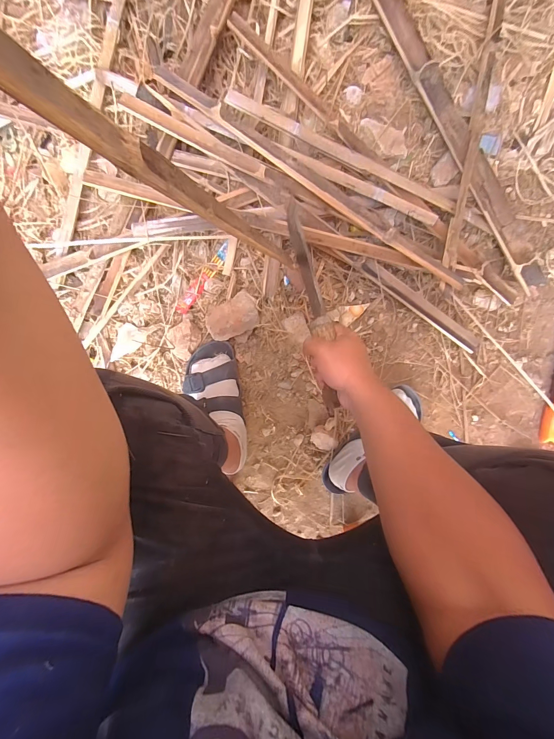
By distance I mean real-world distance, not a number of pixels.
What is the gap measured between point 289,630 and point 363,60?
95.6cm

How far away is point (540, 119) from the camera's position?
72.1 cm

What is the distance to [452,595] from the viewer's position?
262mm

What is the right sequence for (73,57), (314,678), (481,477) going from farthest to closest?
(73,57) > (481,477) > (314,678)

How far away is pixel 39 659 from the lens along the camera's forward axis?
15.3 cm

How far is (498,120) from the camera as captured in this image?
696 millimetres

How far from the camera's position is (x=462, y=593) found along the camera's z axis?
0.849 ft

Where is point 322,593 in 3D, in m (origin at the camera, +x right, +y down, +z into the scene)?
(0.047, 0.232, 0.335)

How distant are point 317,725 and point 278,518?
1.680ft

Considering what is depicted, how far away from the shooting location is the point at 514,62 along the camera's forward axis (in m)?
0.686

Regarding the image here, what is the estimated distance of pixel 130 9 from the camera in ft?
2.077

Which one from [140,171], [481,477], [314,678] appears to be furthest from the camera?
[481,477]

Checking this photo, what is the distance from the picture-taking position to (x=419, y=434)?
326 millimetres

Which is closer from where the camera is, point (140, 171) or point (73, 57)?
point (140, 171)

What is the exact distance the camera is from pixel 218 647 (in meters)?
0.255

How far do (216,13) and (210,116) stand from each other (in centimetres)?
18.4

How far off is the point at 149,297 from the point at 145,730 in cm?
63.5

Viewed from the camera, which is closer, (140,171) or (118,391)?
(140,171)

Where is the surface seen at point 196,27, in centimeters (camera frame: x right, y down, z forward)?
(-15.4, -65.7, 62.2)

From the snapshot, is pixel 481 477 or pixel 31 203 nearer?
pixel 481 477

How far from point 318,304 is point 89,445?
0.364 meters

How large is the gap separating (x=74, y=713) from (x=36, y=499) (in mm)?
106

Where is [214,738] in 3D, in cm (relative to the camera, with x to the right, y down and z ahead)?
(-3.4, 19.9, 17.5)
